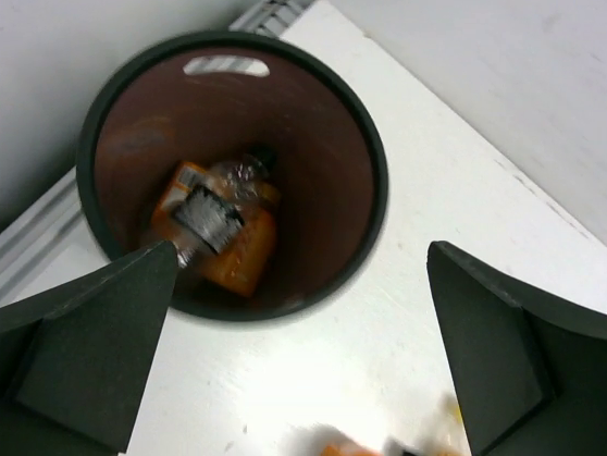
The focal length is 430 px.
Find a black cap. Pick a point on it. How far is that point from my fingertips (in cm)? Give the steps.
Where the fingertips would meet: at (300, 249), depth ≈ 14.9 cm
Black cap: at (264, 153), depth ≈ 41.7 cm
Ahead = object depth - fingertip depth = 41.7 - 14.9 = 26.8 cm
Right of the fingertips ≈ -4.5 cm
Down from the fingertips ≈ -6.4 cm
Distance = √(ahead² + right² + down²) = √(26.8² + (-4.5)² + (-6.4)²) = 27.9 cm
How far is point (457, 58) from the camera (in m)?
0.588
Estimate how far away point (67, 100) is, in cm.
49.1
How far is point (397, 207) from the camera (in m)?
0.577
